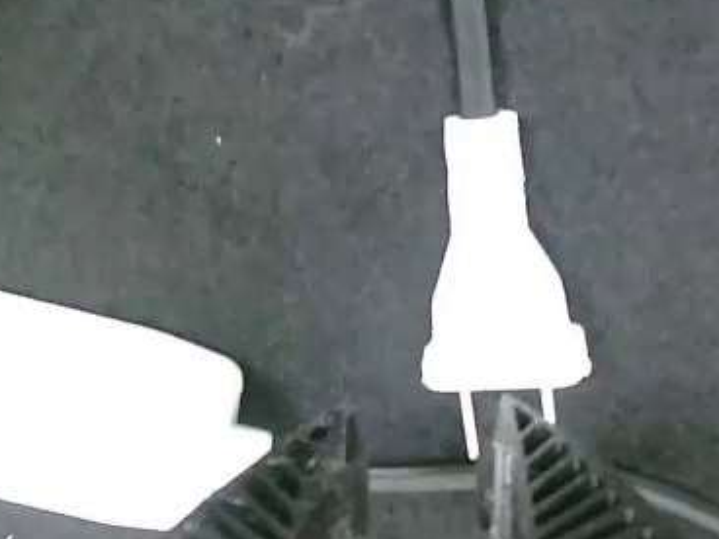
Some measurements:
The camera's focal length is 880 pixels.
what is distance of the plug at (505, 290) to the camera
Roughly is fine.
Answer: 14 centimeters
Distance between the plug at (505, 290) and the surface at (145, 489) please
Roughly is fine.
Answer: 7 centimeters
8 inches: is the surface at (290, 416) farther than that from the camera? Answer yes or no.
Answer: No
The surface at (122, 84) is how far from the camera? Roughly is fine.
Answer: 13 centimeters
